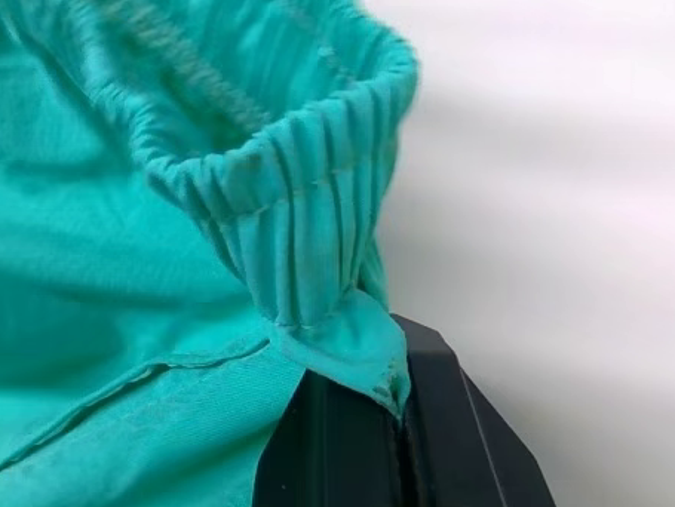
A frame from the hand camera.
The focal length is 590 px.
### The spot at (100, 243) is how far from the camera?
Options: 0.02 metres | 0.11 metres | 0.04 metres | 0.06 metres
0.11 metres

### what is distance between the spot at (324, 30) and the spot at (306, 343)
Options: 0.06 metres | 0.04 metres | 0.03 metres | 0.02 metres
0.04 metres

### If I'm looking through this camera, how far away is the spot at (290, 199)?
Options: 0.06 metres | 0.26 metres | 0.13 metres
0.06 metres

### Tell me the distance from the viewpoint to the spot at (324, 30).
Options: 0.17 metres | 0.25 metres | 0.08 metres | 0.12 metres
0.08 metres

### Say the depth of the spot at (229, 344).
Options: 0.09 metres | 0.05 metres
0.09 metres

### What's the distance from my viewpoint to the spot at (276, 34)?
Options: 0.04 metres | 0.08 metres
0.08 metres

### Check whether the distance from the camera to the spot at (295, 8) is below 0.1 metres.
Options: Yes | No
Yes

